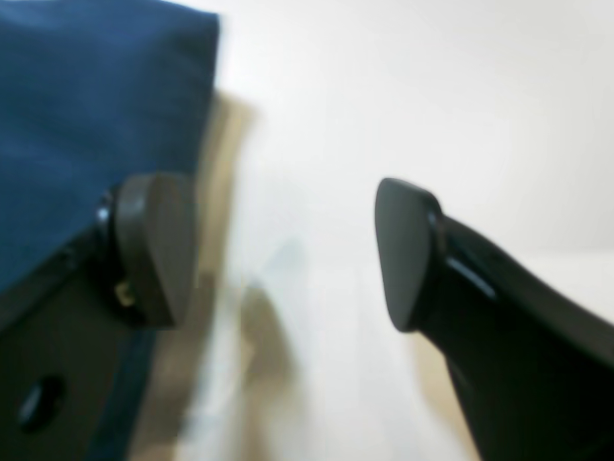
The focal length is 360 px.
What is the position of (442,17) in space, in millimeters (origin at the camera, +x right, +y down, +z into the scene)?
(60, -94, 164)

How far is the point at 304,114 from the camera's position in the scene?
15.7 cm

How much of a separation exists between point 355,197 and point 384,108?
0.132 ft

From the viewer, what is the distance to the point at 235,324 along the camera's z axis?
14.8cm

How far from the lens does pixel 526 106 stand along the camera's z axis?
163 mm

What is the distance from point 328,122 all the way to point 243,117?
1.44 inches

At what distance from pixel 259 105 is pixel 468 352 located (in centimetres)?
12.5

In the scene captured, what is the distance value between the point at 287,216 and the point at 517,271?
0.097 m

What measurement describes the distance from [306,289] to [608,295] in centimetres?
12.7

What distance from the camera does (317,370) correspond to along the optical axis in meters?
0.149

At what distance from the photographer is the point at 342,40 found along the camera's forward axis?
161 mm

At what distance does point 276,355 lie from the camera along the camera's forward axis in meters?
0.148

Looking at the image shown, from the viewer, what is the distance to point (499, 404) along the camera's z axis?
68mm

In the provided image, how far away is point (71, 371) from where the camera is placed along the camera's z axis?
0.218ft

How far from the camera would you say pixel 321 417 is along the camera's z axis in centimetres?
14.7

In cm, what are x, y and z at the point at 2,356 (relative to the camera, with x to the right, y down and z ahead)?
(-4.6, 1.9, 5.2)

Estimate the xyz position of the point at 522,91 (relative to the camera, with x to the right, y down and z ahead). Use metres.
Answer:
(0.093, -0.060, 0.163)

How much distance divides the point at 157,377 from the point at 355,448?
0.279 feet
